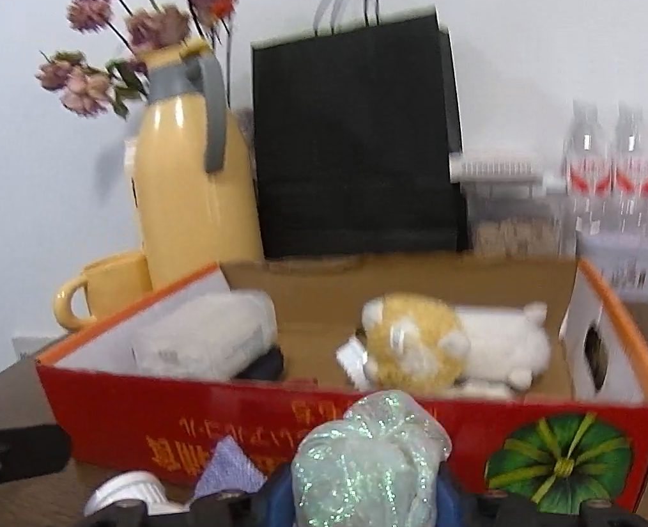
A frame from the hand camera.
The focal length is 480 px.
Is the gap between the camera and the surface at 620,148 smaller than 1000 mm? yes
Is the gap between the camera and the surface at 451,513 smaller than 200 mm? yes
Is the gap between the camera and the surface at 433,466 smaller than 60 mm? no
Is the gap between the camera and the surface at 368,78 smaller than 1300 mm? yes
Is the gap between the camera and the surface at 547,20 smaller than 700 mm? yes
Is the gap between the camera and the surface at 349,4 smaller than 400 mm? no
